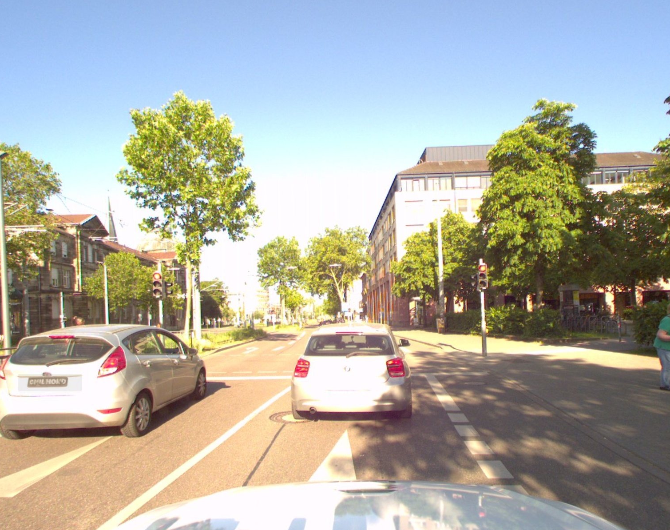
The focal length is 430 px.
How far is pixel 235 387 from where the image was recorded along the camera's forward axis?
9.19 metres

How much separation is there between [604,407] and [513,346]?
12.3 metres

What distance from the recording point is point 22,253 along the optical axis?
123 ft

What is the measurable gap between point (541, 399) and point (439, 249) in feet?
91.4

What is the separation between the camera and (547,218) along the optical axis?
20333mm

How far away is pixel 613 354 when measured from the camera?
13.0 m

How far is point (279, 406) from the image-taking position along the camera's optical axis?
7.05 m

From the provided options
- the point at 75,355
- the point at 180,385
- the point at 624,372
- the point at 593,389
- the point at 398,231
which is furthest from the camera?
the point at 398,231

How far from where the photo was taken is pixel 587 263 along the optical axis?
68.5ft

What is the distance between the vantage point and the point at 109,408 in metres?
5.00

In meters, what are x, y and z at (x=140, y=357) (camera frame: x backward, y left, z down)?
(-5.70, 2.55, 1.22)

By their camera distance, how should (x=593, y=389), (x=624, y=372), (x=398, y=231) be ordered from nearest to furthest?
(x=593, y=389) → (x=624, y=372) → (x=398, y=231)

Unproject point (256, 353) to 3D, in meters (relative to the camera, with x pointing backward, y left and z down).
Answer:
(-18.37, 3.35, 3.81)

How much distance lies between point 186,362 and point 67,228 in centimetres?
7262

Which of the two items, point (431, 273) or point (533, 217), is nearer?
point (533, 217)

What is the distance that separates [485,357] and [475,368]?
305 centimetres

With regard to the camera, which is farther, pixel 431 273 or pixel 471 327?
pixel 431 273

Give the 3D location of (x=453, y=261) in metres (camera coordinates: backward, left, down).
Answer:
(-38.66, -10.78, -0.19)

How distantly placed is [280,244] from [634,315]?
52.8 meters

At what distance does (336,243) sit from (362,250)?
20.0 ft

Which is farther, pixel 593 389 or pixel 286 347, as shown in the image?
pixel 286 347

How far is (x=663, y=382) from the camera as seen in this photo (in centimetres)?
734

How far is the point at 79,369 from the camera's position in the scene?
16.7 ft
